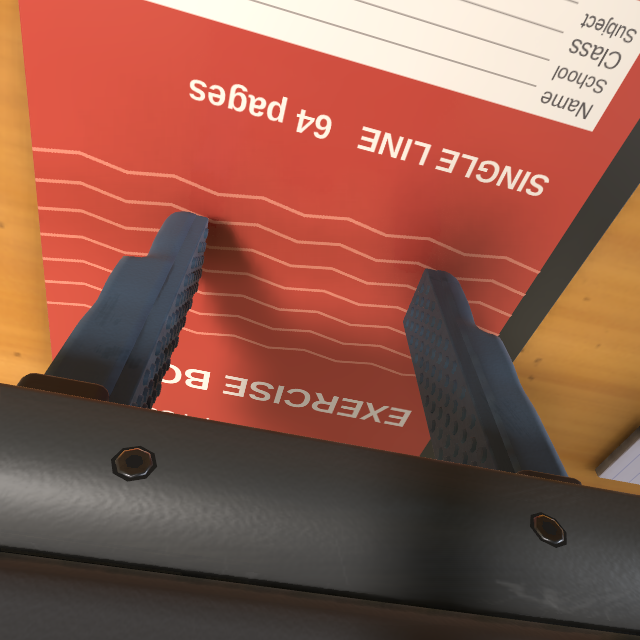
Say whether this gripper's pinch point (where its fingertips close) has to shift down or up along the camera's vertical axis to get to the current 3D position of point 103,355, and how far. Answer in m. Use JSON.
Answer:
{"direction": "down", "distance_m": 0.020}

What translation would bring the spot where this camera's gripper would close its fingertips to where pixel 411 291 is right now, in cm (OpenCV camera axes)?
(3.2, 0.4, 2.0)

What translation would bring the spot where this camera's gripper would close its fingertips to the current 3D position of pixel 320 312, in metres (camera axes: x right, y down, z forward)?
(0.003, 0.011, 0.026)

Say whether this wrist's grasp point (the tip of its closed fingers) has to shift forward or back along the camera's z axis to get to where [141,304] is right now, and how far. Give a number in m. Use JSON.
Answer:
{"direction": "back", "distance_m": 0.050}

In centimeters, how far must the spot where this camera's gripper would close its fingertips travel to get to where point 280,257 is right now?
1.7

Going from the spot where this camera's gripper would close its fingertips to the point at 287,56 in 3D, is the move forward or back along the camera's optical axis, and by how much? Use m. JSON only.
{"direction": "back", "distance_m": 0.025}

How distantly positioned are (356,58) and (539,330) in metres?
0.115

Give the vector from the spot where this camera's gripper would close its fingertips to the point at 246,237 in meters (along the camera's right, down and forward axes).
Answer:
(-0.020, -0.011, 0.008)

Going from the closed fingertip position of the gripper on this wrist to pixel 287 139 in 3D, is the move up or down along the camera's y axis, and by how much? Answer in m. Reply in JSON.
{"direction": "up", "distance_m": 0.034}

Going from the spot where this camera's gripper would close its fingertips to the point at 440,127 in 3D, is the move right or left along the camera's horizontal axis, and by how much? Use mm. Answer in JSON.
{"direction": "right", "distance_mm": 34}

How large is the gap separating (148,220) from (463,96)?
95 mm

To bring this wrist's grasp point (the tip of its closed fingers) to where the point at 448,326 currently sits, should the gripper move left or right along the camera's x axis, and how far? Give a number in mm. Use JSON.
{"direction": "right", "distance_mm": 33}

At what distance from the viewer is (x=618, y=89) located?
0.427ft

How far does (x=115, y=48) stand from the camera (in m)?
0.126

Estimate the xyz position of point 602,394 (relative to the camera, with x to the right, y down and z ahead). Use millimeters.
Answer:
(113, 30, 209)

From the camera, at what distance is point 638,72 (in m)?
0.128

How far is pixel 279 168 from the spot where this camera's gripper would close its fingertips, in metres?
0.030

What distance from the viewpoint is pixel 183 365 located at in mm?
196

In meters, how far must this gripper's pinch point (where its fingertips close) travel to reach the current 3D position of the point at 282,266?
0.018

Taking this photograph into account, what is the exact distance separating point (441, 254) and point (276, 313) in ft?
0.190
